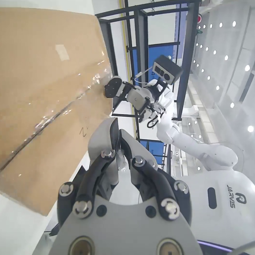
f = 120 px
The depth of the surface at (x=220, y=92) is 4.445 metres.
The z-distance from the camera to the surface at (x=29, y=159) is 0.130 metres.
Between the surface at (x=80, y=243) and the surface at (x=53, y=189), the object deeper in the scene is the surface at (x=53, y=189).
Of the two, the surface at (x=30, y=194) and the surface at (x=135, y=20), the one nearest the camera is the surface at (x=30, y=194).
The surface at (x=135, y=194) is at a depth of 0.486 metres.
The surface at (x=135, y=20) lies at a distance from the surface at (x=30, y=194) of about 0.941 metres.
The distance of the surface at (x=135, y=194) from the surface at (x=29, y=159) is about 0.461 metres.
